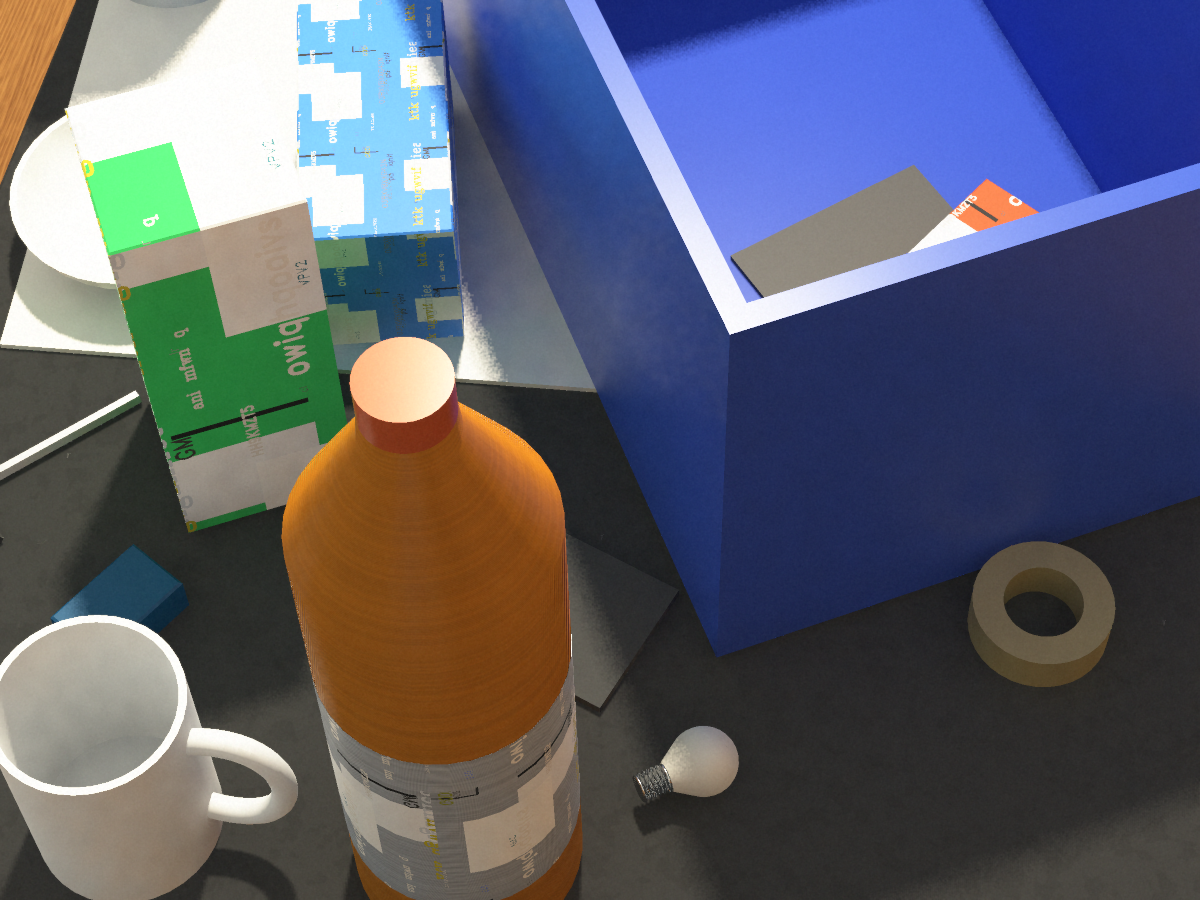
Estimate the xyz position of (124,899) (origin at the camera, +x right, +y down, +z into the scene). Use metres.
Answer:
(-0.181, 0.171, 0.970)

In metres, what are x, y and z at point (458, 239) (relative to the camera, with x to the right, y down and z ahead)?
(-0.062, -0.093, 1.119)

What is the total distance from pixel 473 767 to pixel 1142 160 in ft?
1.45

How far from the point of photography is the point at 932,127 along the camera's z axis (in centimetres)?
117.2

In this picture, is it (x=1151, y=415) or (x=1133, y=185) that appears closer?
(x=1133, y=185)

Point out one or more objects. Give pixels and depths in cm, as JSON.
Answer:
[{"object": "bottle", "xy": [439, 639], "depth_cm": 76.5}]

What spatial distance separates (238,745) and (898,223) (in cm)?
40.2

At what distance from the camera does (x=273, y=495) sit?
3.474 ft

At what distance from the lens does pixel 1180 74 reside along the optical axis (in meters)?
1.04

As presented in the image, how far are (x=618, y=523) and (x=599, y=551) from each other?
0.02 meters

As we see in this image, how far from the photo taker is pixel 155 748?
1005 millimetres

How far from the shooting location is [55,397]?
110.4cm

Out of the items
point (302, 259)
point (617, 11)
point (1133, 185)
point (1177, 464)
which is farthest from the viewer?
point (617, 11)

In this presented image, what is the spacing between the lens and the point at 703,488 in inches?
37.46

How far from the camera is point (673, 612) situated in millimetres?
1039

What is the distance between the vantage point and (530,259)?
3.733ft

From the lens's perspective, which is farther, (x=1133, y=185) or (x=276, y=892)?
(x=276, y=892)

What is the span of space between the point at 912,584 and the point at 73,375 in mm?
375
